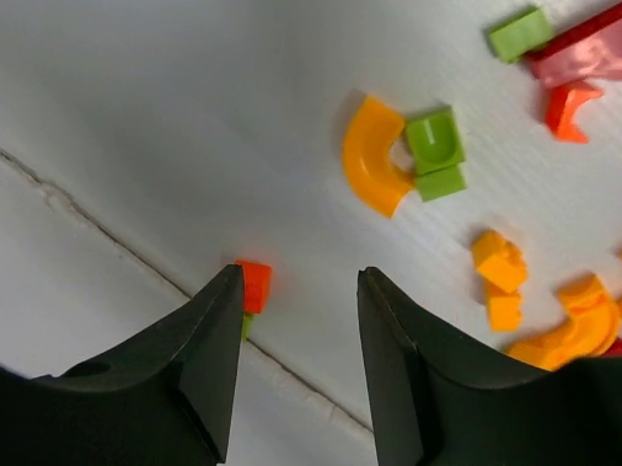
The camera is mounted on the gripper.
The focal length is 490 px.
[request] For a person standing opposite the camera and facing it, which side of the red lego brick at (621, 44) is the yellow arch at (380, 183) on from their point of view, right or left?
[reply] Right.
[request] Someone behind the camera has a finger on the yellow arch. Should I tell them to slide it right or left to reach the red lego brick at (621, 44)?
[reply] Right.
